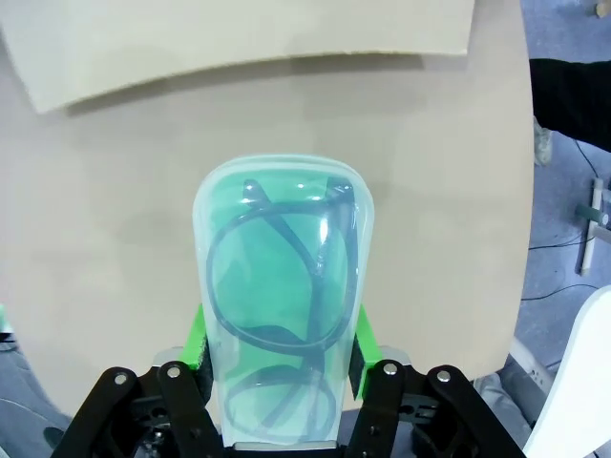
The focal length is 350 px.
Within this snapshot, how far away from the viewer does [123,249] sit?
280 millimetres

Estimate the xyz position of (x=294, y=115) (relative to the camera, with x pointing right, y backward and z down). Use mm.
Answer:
(-9, -254, -92)

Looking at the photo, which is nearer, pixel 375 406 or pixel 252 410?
pixel 375 406

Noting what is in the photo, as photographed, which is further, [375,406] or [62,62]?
[62,62]

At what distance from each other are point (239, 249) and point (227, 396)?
61 millimetres

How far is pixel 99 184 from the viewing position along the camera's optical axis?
25.8 cm

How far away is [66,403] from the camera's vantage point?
1.134 feet

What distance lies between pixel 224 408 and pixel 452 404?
0.292 ft

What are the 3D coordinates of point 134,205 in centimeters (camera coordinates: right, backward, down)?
(-14.5, -26.7, -2.6)

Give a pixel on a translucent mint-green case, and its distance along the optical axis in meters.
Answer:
(277, 286), 0.113 meters

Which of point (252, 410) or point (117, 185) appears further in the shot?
point (117, 185)

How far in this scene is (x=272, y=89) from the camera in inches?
9.68

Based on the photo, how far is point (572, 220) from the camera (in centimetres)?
129.6

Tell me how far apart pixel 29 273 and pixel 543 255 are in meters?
1.747

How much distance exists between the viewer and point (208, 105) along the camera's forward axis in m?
0.246

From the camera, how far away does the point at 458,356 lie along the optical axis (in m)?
0.351

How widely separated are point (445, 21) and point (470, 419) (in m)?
0.236

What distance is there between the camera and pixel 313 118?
256mm
